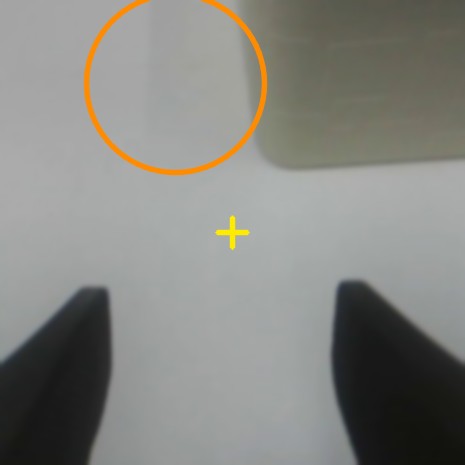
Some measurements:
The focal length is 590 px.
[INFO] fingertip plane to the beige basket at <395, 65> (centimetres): 26.9
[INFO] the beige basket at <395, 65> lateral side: right
